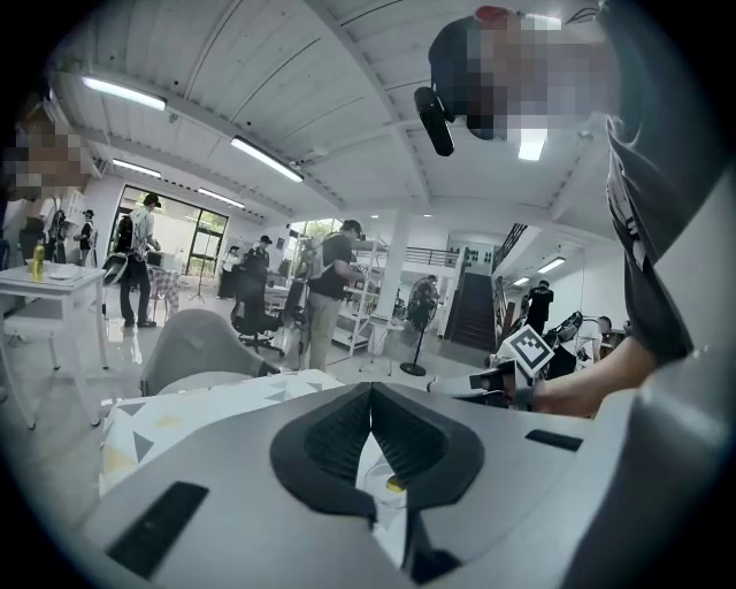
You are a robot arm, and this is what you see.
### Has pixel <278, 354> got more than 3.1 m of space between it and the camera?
No.

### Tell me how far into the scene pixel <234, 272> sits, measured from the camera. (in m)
About 1.545 m.

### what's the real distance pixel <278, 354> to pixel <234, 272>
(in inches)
About 45.0 in.

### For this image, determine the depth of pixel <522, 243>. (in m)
About 2.934 m.

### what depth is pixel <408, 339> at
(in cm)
About 322.0 cm.

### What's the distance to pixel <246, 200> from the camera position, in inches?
About 142.9 in.

